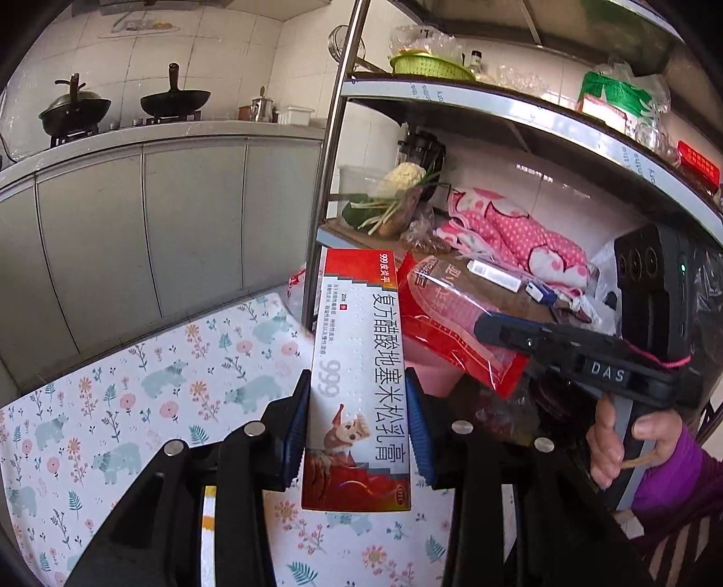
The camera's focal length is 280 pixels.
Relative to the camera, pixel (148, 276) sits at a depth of 77.4 centimeters.
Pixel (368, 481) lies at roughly 8.6 centimeters from the camera.
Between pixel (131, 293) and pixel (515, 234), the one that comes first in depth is pixel (515, 234).
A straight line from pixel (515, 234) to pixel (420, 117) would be 50.0 centimeters long.
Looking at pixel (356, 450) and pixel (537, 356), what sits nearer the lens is pixel (356, 450).
